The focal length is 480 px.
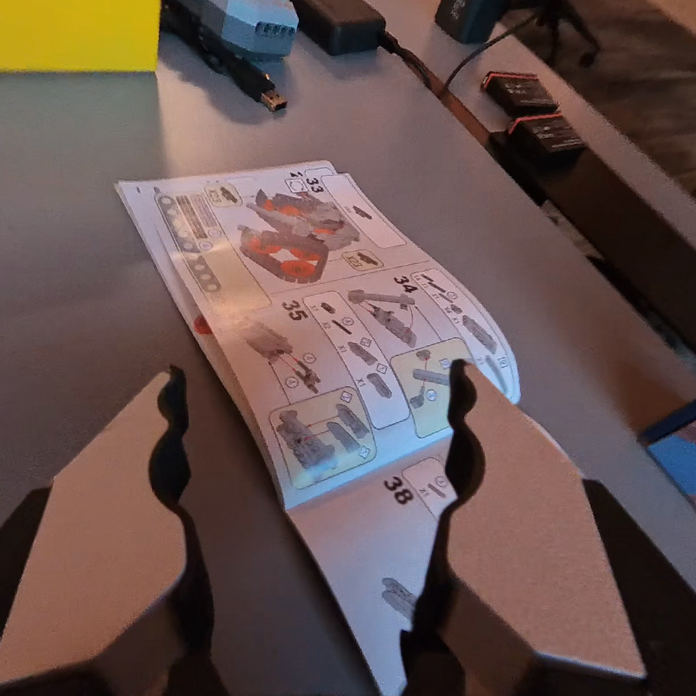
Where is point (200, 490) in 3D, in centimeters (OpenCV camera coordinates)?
(-5.3, 5.2, 16.3)

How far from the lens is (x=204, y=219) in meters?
0.24

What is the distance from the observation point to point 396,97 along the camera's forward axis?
0.39 meters

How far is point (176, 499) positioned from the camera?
102 millimetres

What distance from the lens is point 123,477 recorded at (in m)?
0.09

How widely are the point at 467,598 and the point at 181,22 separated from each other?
39.3cm

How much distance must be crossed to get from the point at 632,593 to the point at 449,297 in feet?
0.57

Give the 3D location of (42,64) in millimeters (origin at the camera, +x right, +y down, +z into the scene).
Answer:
(-169, -152, 276)

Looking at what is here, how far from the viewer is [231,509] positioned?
0.16m

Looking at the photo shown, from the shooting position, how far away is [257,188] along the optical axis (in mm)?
273

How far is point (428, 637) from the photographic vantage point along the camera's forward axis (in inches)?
5.89

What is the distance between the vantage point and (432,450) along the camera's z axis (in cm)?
19.9

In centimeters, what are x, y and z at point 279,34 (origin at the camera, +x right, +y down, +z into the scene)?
(-4.6, -20.1, 34.0)

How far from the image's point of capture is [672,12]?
162.82 inches
